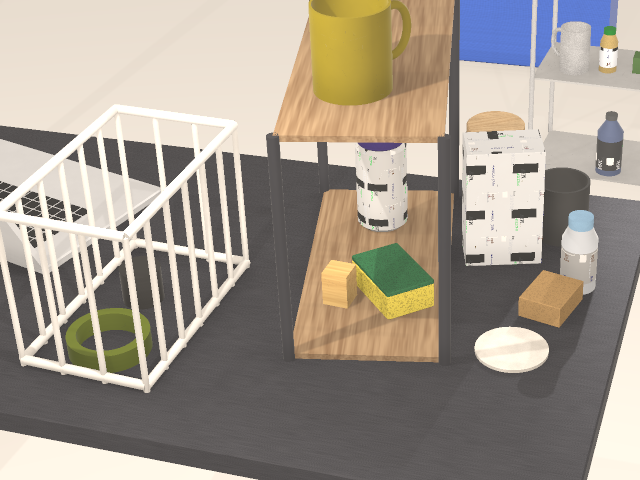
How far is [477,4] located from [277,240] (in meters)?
2.683

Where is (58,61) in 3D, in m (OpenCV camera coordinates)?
(-0.821, -0.560, 4.300)

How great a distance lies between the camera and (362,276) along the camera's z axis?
1675mm

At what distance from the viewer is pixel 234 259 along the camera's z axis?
176.4cm

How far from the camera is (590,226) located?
1637 mm

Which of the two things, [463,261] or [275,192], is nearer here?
[275,192]

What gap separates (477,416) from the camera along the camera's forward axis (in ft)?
4.877

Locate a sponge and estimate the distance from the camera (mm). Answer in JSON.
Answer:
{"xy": [393, 281], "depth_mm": 1637}

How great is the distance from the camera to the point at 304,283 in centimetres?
171.5

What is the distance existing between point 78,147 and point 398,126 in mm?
419

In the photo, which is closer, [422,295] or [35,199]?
[422,295]

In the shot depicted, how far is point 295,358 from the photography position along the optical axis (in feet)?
5.226

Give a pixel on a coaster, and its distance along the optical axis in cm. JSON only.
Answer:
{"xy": [511, 349], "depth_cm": 158.1}

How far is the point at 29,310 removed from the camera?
1.706 m

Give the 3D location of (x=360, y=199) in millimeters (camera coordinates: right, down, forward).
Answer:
(53, -53, 1798)

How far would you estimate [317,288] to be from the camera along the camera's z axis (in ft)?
5.589

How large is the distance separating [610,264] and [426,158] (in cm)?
191.9

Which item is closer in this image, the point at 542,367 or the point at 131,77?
the point at 542,367

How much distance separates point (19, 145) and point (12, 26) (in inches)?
103.31
